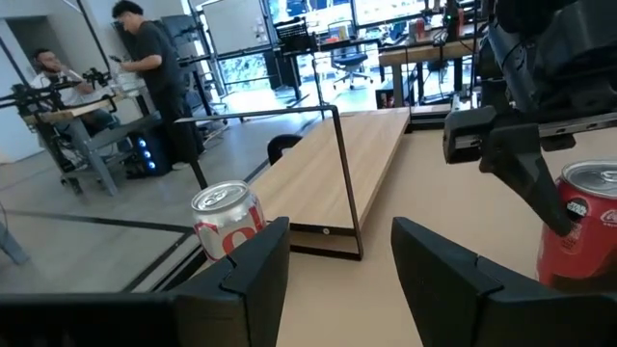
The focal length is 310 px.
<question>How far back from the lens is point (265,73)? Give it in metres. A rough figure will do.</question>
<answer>Roughly 3.79 metres.</answer>
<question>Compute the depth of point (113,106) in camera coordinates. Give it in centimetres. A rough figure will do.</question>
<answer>Close to 319 centimetres.</answer>
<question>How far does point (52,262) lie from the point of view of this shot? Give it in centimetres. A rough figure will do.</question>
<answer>221 centimetres, roughly.</answer>
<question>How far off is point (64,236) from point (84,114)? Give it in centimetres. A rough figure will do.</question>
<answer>It comes to 138 centimetres.</answer>
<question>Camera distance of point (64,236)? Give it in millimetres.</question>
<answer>Maybe 2536 millimetres.</answer>
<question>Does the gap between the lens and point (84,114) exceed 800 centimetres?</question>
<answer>no</answer>
